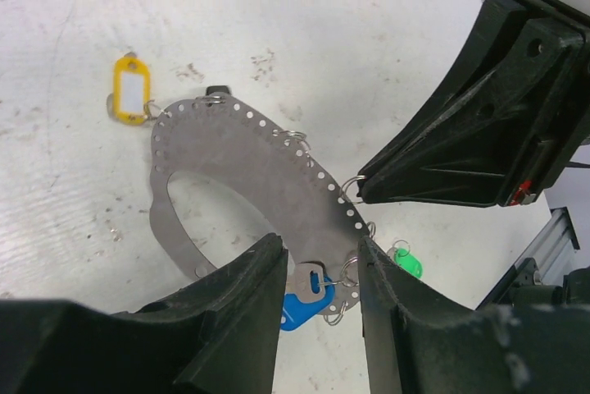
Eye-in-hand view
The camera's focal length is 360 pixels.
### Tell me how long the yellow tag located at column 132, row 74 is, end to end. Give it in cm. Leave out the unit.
5.2

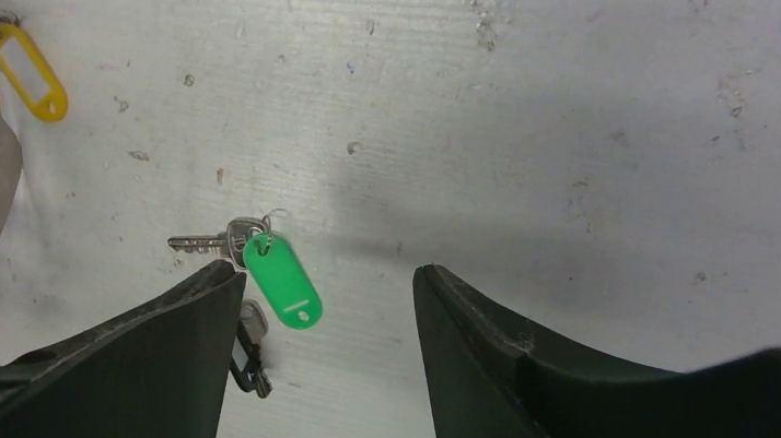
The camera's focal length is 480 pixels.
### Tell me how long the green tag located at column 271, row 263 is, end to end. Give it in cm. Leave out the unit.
4.9

